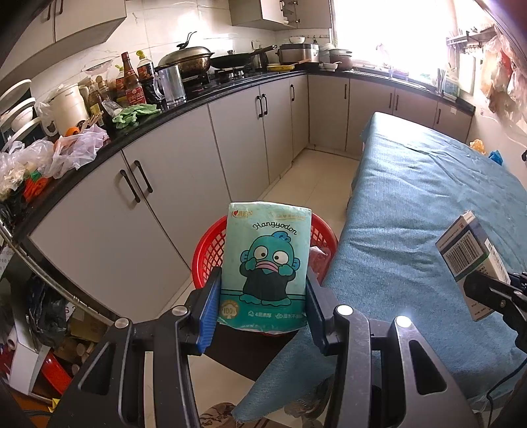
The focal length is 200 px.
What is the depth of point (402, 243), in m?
0.180
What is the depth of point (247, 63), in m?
1.011
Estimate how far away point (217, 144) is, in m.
0.826
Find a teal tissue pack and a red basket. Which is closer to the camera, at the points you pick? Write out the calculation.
Teal tissue pack: at (266, 256), depth ≈ 10.7 cm
Red basket: at (207, 254), depth ≈ 30.6 cm
Depths: 10.7 < 30.6
Closer to the camera: teal tissue pack
